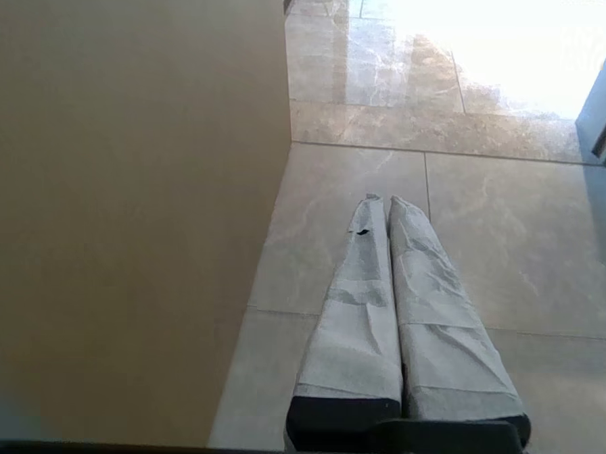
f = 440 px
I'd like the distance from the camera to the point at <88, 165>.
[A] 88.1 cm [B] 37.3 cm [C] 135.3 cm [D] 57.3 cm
B
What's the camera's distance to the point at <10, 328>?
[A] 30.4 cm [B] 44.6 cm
A
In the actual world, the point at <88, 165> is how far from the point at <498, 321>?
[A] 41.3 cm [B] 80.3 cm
B
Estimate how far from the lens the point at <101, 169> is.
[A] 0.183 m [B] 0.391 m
B
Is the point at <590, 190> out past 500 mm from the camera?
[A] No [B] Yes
B
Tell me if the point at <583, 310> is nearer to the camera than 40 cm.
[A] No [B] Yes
A
